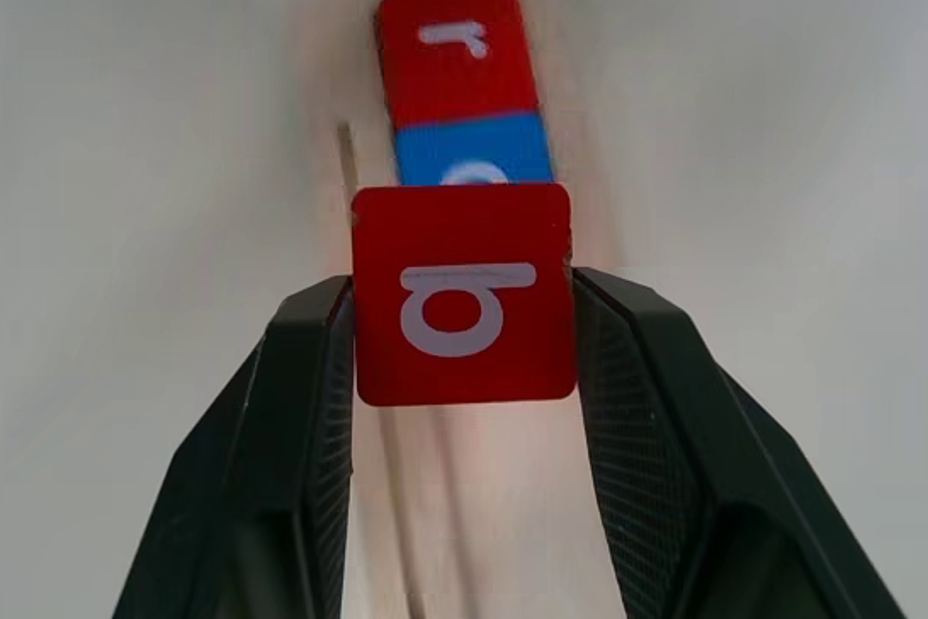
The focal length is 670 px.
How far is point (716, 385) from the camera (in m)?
0.07
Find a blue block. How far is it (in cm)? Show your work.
Pixel: (481, 150)
Endpoints: (396, 151), (546, 146)
Size in the image = sqrt((546 - 396)^2 + (151 - 146)^2) = 150 px
Physical size: about 3.4 cm
Depth = focal length * physical size / size in the image = 670 * 3.4 / 150 = 15.2 cm
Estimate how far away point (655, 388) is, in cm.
6.7
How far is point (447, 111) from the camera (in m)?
0.15
